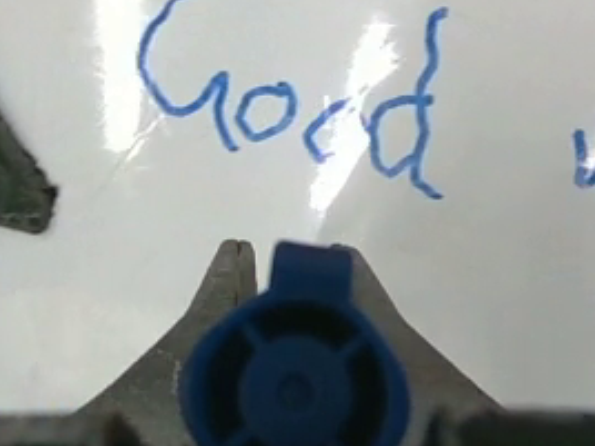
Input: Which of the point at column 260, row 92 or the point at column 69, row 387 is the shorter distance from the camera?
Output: point at column 260, row 92
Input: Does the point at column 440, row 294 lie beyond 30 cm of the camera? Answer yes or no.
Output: No.
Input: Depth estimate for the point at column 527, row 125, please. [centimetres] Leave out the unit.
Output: 21.4
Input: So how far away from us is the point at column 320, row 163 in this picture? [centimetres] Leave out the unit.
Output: 22.7
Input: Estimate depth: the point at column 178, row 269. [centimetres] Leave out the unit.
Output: 24.4
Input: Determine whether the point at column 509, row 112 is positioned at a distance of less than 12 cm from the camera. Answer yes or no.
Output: No.
